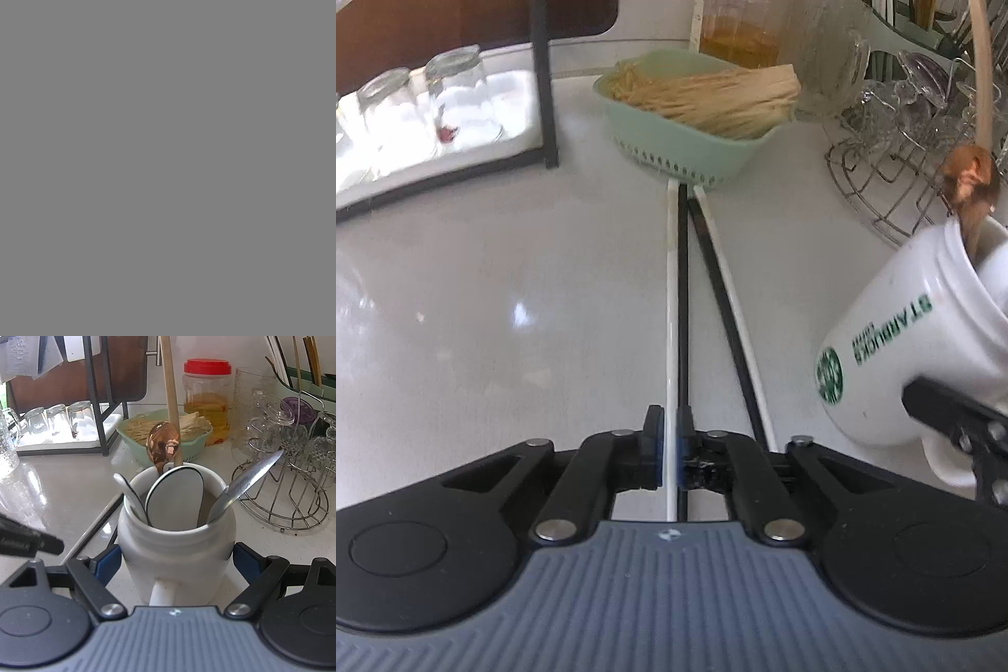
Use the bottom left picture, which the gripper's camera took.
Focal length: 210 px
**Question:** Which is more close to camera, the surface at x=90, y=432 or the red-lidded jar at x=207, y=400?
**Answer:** The red-lidded jar at x=207, y=400

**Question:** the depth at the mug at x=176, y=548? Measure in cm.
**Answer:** 10.5 centimeters

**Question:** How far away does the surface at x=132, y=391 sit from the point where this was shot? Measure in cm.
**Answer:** 38.9 centimeters

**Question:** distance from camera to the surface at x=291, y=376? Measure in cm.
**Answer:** 33.3 centimeters

